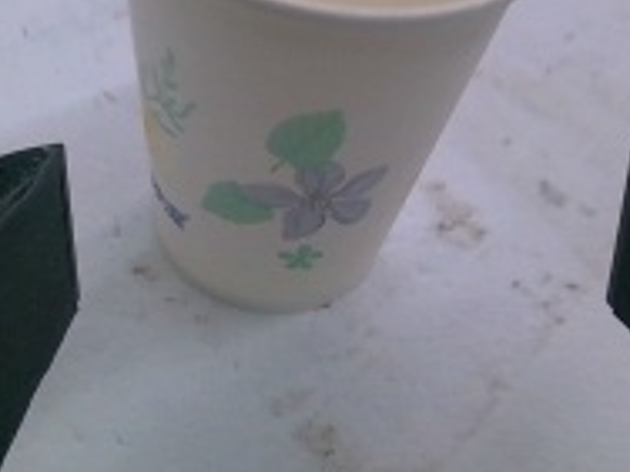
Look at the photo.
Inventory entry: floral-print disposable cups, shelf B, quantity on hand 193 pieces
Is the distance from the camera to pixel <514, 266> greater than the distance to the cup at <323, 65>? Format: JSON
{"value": true}
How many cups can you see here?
Just one cup.
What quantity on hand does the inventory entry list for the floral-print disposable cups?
The entry lists 193 pieces on hand.
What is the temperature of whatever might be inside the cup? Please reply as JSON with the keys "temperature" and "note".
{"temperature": null, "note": "The photo can't show how hot or cold the contents are."}
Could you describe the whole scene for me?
A pale cup printed with purple flowers and green leaves stands on a whitish surface marked with brownish specks and stains. Dark gripper fingers show at the left and right edges of the view.
